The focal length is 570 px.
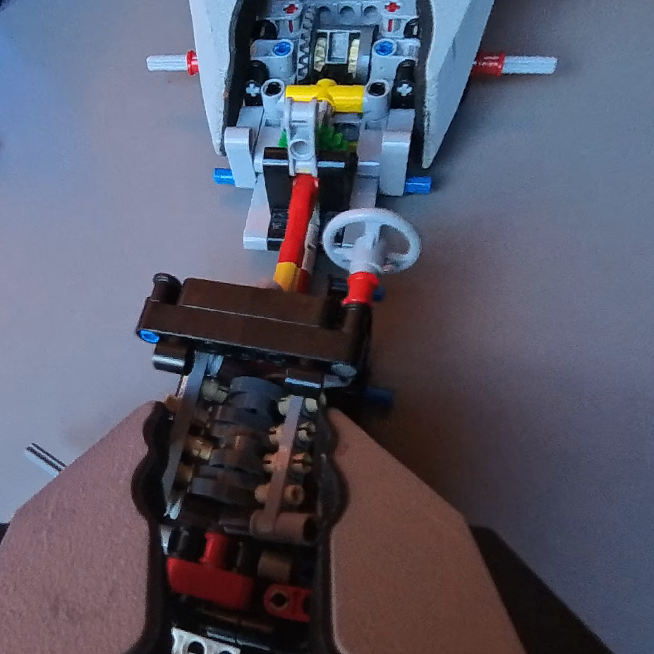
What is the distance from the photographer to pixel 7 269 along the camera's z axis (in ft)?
0.68

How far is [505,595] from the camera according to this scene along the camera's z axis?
0.08 metres

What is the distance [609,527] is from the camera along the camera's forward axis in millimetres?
155

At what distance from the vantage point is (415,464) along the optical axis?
0.17 m

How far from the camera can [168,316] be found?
13.6cm

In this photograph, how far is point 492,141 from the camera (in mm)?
217
